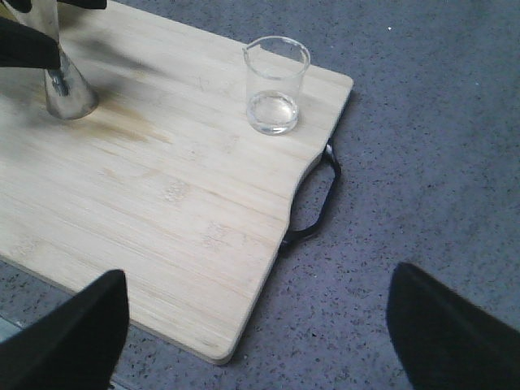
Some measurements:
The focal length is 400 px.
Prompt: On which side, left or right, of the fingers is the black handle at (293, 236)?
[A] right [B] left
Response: [A]

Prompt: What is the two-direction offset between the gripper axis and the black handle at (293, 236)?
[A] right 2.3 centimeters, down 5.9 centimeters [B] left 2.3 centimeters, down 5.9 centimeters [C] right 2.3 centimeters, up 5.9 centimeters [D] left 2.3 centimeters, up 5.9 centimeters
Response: [A]

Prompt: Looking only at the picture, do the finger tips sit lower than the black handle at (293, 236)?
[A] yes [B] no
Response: [A]

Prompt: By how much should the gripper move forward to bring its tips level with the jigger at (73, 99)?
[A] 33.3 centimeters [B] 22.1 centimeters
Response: [B]

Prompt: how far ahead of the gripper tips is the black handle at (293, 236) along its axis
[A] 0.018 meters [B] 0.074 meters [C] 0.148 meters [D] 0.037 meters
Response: [C]

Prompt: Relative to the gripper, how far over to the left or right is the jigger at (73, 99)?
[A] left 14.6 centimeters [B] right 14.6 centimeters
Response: [A]

